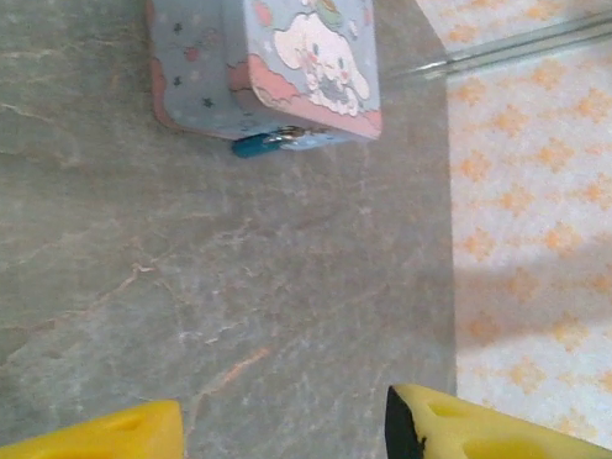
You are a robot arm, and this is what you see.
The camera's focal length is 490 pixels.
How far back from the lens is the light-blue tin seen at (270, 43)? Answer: Roughly 26.0 centimeters from the viewpoint.
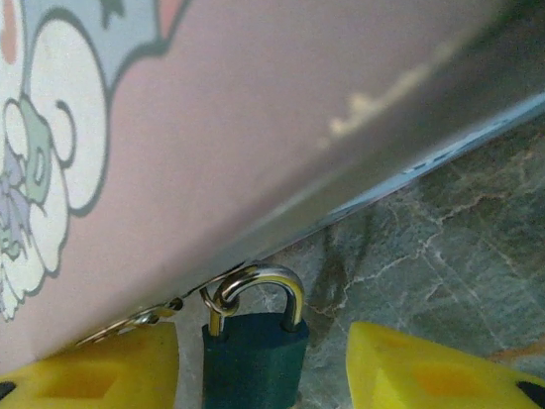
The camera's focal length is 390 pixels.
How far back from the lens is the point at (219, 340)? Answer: Roughly 9.5 centimeters from the viewpoint.
